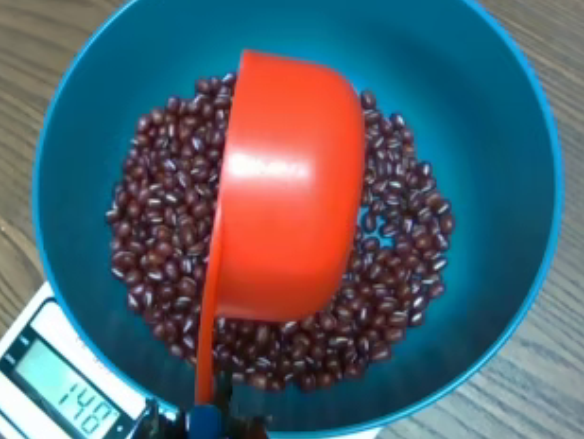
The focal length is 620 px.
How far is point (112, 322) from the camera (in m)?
0.213
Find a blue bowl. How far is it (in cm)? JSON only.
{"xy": [327, 2], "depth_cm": 23.5}
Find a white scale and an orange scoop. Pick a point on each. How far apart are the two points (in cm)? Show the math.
White scale: pixel (55, 400), depth ≈ 27.3 cm
Orange scoop: pixel (290, 190), depth ≈ 12.2 cm
Difference in the image plane ≈ 12.2 cm
Depth difference = 27.3 - 12.2 = 15.1 cm
Distance = √(difference in the image plane² + depth difference²) = √(12.2² + 15.1²) = 19.4 cm
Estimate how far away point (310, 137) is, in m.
0.124
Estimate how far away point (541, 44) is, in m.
0.308
